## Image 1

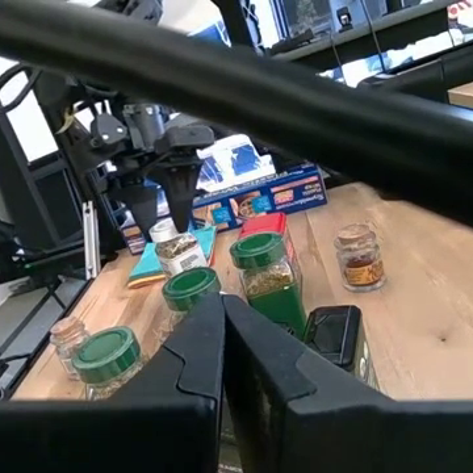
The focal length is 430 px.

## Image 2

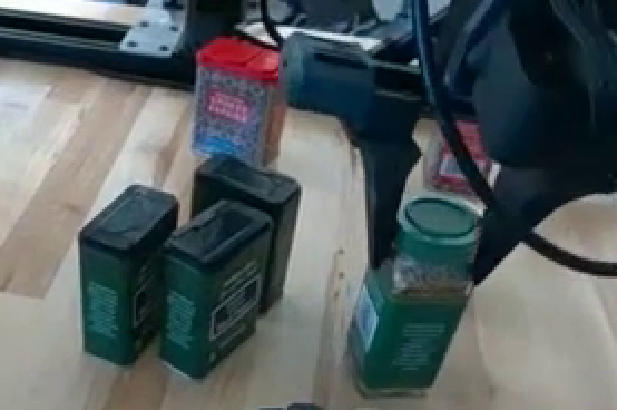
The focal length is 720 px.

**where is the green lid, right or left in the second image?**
right

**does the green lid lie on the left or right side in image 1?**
left

